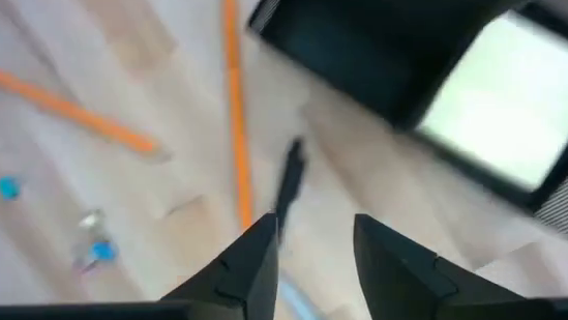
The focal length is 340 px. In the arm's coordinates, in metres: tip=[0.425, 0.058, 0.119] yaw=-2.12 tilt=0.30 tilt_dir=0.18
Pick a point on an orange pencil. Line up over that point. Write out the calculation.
Orange pencil: pixel (36, 94)
Where the gripper would land: (343, 175)
Error right in the picture ~ -0.227 m
Error up in the picture ~ 0.055 m
Picture right, in the arm's axes = (cos(yaw), sin(yaw)) = (cos(-2.12), sin(-2.12)) = (-0.522, -0.853)
Picture up, in the arm's axes = (-sin(yaw), cos(yaw)) = (0.853, -0.522)
Move = error right * picture right + error up * picture up = -0.227 * (-0.522, -0.853) + 0.055 * (0.853, -0.522) = (0.165, 0.165) m
New position = tip + move = (0.425, 0.058) + (0.165, 0.165) = (0.590, 0.223) m
Length of the move = sqrt(0.165**2 + 0.165**2) = 0.233 m
Lined up to begin with (within 0.02 m)? 0.233 >= 0.02, so no
